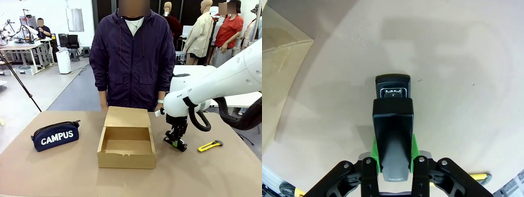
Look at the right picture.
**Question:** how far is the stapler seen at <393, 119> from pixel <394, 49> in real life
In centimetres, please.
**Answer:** 6.4 centimetres

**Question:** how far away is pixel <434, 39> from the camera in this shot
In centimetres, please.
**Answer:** 12.3 centimetres

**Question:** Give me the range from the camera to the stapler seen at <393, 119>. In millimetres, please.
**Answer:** 103 millimetres

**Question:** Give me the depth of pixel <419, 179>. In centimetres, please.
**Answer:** 9.0 centimetres

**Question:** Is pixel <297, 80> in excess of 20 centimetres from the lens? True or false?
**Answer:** False

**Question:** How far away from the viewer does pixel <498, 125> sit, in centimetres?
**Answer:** 16.9 centimetres

